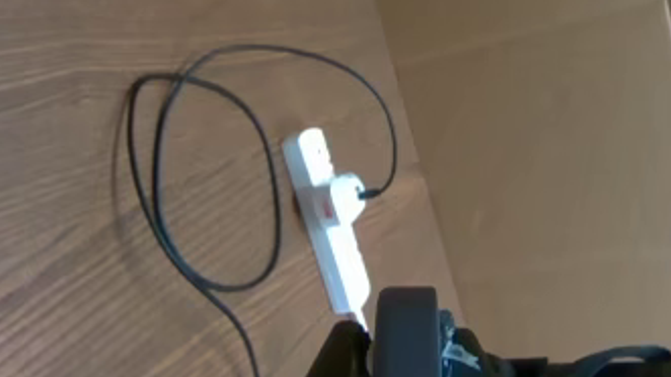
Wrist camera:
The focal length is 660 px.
**please estimate depth for the spot at (501,221)
I need it in m. Digits only.**
1.066

**Give the depth of the spot at (475,211) relative to the camera. I need it in m. Digits only.**
1.080

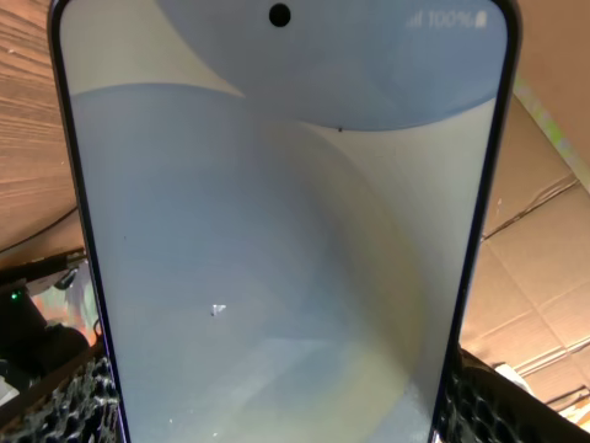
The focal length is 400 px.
**please estimate depth for the spot at (32,119)
I need it in m. Digits only.**
0.292

**Give the depth of the spot at (363,145) relative to the camera. I need it in m. Digits only.**
0.068

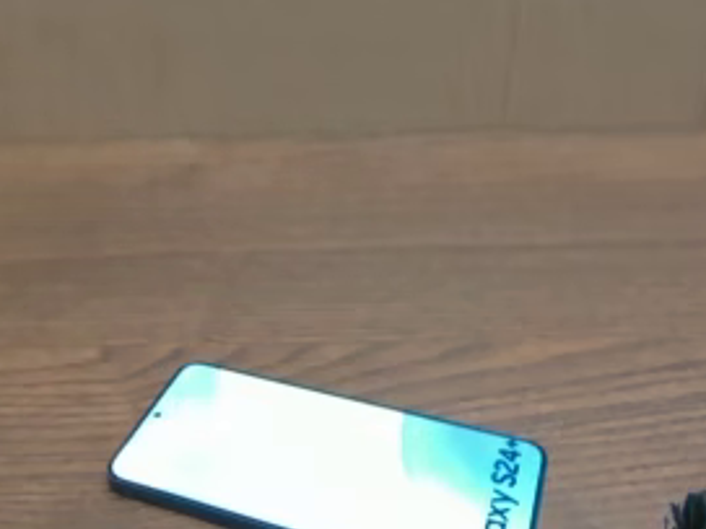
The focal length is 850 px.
**please estimate depth for the spot at (507,50)
I need it in m. Digits only.**
0.605

**Give the depth of the spot at (642,519) relative to the camera. I need it in m. Digits only.**
0.319

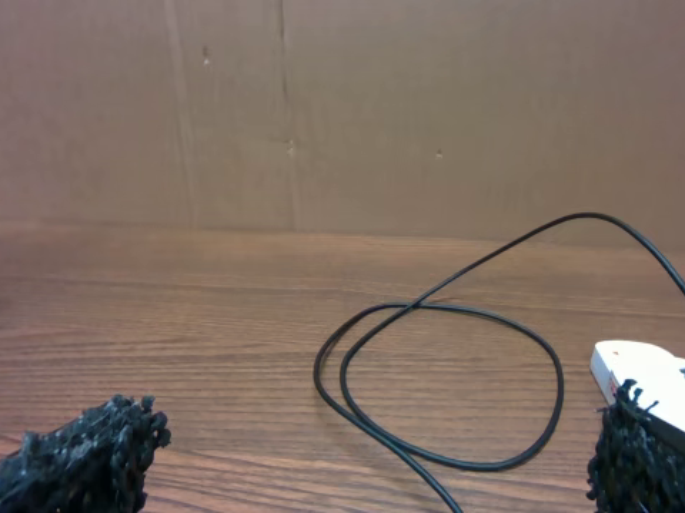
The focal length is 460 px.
**please estimate depth for the spot at (557,23)
I need it in m. Digits only.**
0.494

**Give the depth of the spot at (277,288) relative to the camera. I need it in m. Digits only.**
0.515

